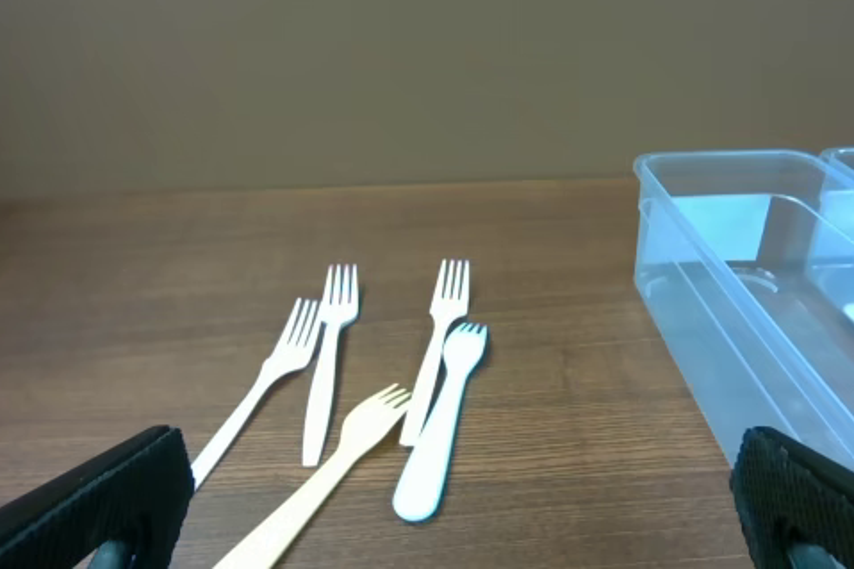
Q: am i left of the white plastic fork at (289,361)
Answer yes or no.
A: no
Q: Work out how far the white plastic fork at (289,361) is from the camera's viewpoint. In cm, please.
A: Roughly 37.6 cm.
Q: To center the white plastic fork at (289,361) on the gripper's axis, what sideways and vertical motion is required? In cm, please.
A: 11.5 cm to the left, 15.8 cm down.
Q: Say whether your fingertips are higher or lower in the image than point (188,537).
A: Higher.
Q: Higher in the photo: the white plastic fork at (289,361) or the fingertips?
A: The white plastic fork at (289,361).
